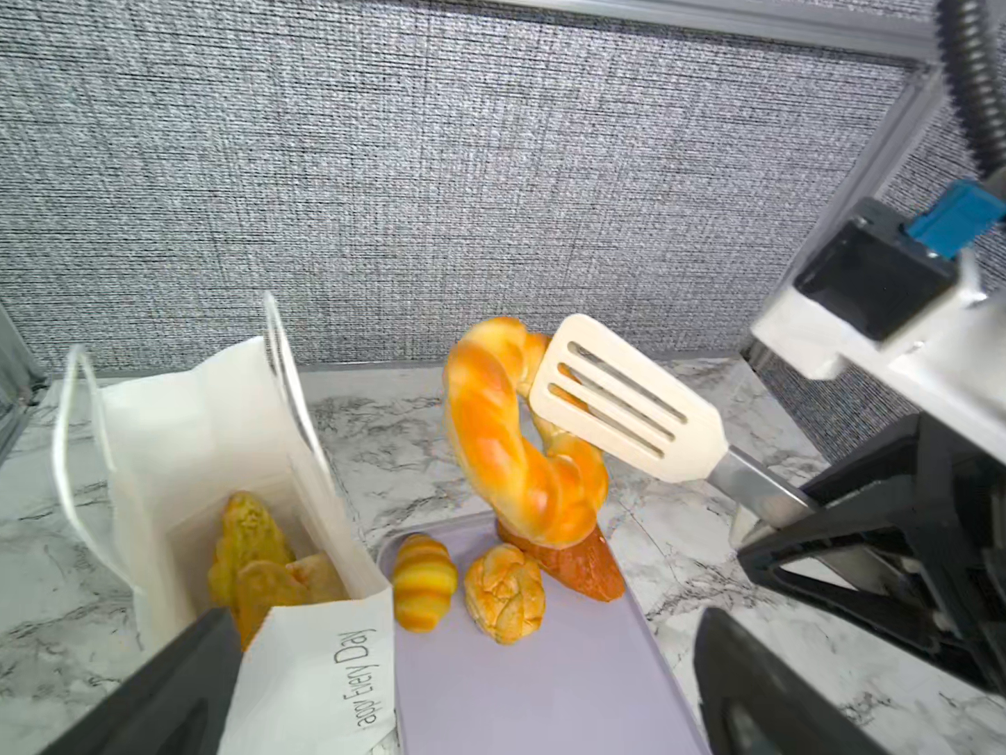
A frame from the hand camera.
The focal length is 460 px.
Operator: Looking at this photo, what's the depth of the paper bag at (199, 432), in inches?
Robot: ~14.2 inches
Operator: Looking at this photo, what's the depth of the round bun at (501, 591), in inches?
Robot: ~18.3 inches
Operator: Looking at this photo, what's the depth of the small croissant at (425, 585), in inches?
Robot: ~18.1 inches
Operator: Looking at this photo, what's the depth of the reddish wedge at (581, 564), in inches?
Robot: ~19.6 inches
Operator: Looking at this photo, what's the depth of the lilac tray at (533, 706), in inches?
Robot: ~17.0 inches
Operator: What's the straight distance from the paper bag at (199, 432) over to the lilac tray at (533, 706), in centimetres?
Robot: ~37.3 centimetres
